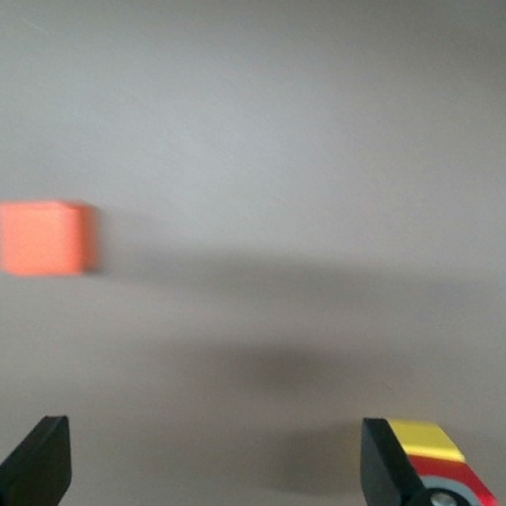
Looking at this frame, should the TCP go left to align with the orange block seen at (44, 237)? Yes
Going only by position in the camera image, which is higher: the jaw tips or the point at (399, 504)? The jaw tips
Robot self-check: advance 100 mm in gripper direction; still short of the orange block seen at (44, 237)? Yes
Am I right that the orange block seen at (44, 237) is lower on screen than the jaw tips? No
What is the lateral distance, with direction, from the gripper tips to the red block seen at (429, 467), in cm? Right: 14.2 cm
